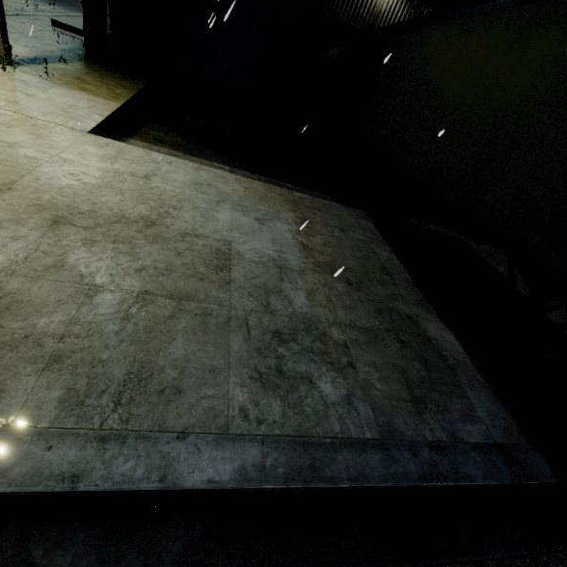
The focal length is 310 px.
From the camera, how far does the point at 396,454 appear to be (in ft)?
7.93

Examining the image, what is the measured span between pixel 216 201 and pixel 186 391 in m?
3.32

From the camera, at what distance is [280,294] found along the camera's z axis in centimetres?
353

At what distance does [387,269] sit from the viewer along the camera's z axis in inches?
195

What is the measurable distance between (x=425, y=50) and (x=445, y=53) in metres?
0.71

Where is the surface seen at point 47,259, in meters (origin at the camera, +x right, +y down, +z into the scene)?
(-2.14, -0.22, 2.80)

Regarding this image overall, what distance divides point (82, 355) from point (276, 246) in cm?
272

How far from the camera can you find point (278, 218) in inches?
200

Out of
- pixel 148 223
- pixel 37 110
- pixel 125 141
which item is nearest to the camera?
pixel 148 223

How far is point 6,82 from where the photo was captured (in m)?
5.76

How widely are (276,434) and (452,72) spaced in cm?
603

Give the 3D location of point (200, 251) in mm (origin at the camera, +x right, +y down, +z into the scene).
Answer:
(-993, -386, 3667)

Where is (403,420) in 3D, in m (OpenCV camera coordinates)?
(1.05, 1.20, 2.72)

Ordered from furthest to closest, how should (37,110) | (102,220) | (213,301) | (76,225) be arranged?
(37,110), (102,220), (76,225), (213,301)

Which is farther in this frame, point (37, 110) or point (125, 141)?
point (125, 141)

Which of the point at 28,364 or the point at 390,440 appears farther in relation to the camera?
the point at 390,440

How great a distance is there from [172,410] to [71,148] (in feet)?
14.9

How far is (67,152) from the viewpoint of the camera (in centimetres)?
445

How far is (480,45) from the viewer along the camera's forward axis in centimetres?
457

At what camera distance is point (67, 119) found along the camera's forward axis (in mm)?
5379

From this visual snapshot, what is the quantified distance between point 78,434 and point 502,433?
11.7 feet

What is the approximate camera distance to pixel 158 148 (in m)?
7.50

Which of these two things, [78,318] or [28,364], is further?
[78,318]
